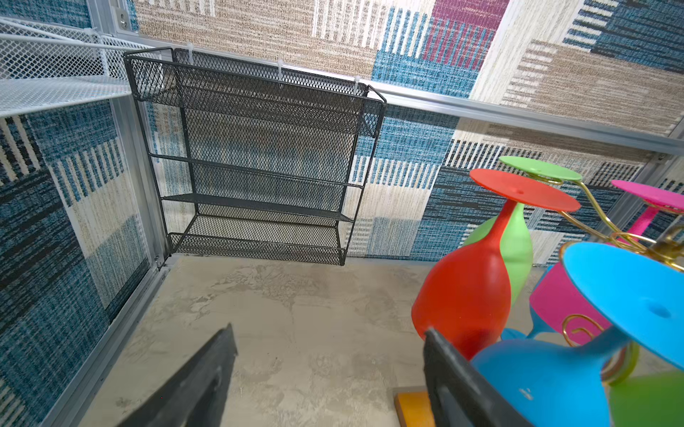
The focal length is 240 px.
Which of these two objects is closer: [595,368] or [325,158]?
[595,368]

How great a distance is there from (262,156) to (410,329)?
0.448m

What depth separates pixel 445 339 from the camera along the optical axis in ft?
0.269

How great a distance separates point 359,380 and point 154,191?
1.678 feet

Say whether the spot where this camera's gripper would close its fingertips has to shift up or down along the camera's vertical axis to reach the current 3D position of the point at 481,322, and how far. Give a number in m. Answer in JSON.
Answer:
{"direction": "down", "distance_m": 0.053}

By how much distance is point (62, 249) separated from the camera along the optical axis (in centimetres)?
33.6

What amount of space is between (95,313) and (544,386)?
593 millimetres

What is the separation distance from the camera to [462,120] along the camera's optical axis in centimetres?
52.1

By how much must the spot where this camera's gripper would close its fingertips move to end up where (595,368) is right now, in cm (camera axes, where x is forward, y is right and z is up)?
(5.1, 16.2, -4.1)

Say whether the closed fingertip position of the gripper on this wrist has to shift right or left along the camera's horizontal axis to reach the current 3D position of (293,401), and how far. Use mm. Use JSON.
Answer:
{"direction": "left", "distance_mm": 49}

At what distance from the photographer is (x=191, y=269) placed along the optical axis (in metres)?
0.515

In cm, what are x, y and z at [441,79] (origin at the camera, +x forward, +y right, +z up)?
(47.3, 22.4, 23.5)

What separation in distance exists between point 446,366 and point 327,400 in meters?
0.357

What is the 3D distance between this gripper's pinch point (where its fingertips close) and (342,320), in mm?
408

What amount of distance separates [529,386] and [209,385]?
0.612 ft

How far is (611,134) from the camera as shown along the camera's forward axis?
1.675 ft

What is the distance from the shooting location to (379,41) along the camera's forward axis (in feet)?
1.409

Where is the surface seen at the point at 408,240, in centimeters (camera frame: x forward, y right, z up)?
(66.2, 22.0, -8.6)

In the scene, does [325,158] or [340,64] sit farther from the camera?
[325,158]

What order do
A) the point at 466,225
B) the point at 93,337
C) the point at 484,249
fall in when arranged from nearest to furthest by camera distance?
1. the point at 484,249
2. the point at 93,337
3. the point at 466,225

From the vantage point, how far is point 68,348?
358mm

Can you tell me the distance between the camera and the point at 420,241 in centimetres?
66.9

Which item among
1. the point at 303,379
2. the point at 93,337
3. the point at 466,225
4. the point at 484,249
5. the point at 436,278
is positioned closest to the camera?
the point at 484,249

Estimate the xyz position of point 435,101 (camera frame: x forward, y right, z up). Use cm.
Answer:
(45.0, 20.1, 18.6)

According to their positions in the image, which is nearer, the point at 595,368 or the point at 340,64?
the point at 595,368

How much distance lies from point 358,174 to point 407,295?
28.4 centimetres

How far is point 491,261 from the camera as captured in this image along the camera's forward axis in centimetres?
22.3
